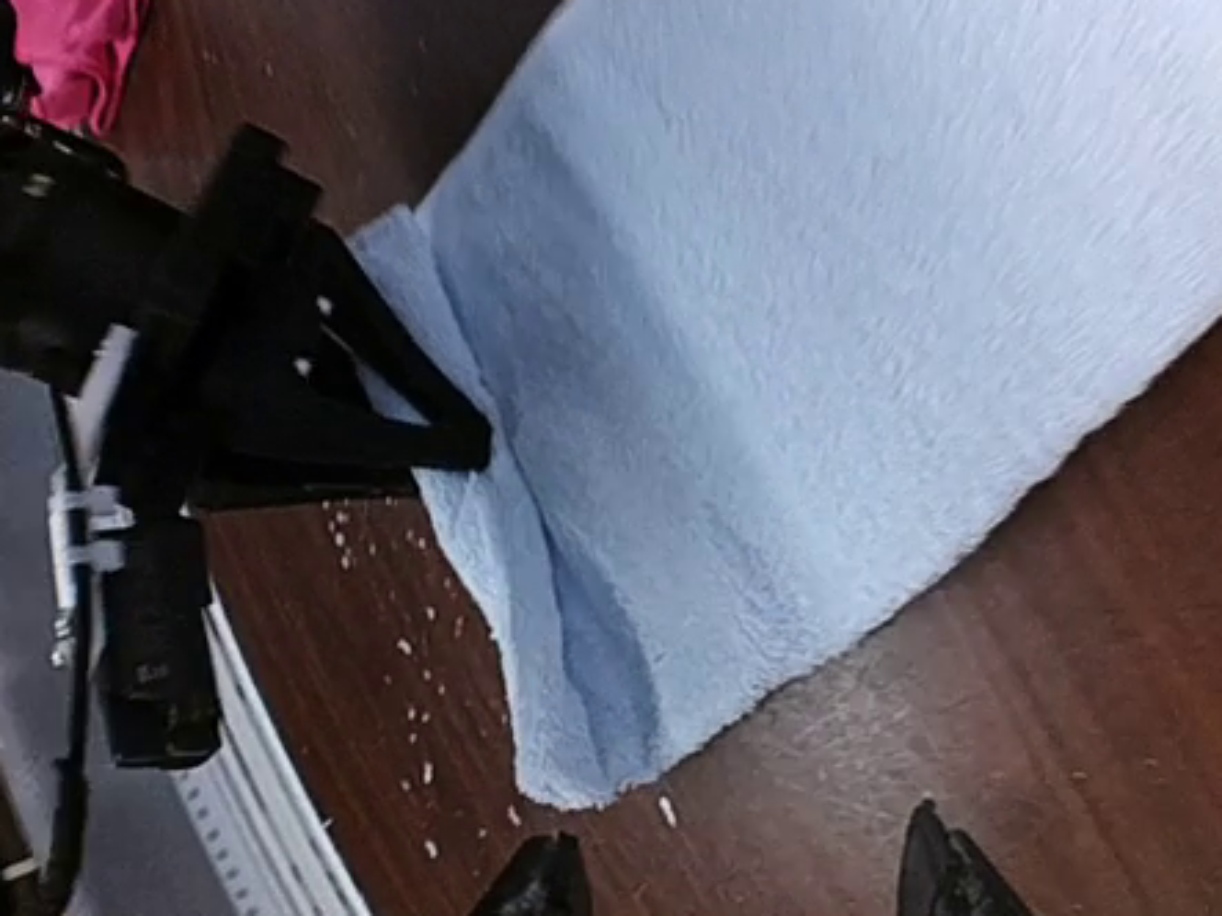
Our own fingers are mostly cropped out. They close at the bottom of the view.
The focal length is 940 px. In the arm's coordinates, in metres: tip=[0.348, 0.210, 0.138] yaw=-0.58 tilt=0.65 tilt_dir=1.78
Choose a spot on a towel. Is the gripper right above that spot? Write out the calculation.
Towel: pixel (997, 37)
Spot straight below the gripper: (1004, 625)
Gap right in the image: about 0.005 m
Gap up in the image: about 0.133 m
Image right, in the arm's axes = (cos(yaw), sin(yaw)) = (cos(-0.58), sin(-0.58)) = (0.836, -0.548)
Image up, in the arm's axes = (-sin(yaw), cos(yaw)) = (0.548, 0.836)
Move = gap right * image right + gap up * image up = 0.005 * (0.836, -0.548) + 0.133 * (0.548, 0.836) = (0.077, 0.108) m
New position = tip + move = (0.348, 0.210) + (0.077, 0.108) = (0.425, 0.318) m
Distance to move = sqrt(0.077^2 + 0.108^2) = 0.133 m
Lined up (within 0.02 m)? 0.133 >= 0.02, so no
